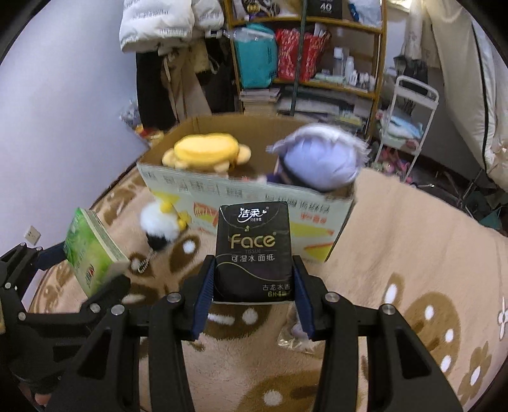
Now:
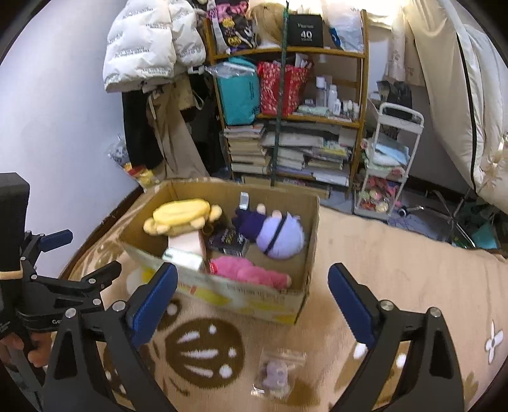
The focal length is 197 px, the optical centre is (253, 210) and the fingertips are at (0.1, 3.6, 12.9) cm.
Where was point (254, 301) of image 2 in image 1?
[291, 220]
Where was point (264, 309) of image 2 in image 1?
[299, 234]
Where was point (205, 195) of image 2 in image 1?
[232, 132]
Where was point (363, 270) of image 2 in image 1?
[386, 215]
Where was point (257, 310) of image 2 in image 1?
[291, 236]
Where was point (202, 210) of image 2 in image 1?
[230, 147]
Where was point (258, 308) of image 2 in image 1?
[294, 232]
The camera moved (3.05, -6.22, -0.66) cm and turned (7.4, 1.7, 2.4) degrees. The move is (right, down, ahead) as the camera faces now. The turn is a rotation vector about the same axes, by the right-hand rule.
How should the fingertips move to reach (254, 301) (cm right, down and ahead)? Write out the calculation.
In image 1: (291, 220)
Lens distortion: too large to triangulate
Depth by eye: about 18.4 cm
Right of the camera: about 0.1 cm
Down from the camera: about 9.3 cm
From the fingertips = (right, down, depth) - fingertips = (0.1, 9.3, 18.4) - (0.1, 3.6, 12.9) = (0.0, 5.7, 5.5) cm
Would the fingertips close on that exact spot? no
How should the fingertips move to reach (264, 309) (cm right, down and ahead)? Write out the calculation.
In image 1: (299, 234)
Lens distortion: too large to triangulate
Depth by eye: about 19.3 cm
Right of the camera: about 1.3 cm
Down from the camera: about 10.8 cm
From the fingertips = (right, down, depth) - fingertips = (1.3, 10.8, 19.3) - (0.1, 3.6, 12.9) = (1.2, 7.2, 6.4) cm
Would the fingertips close on that exact spot? no
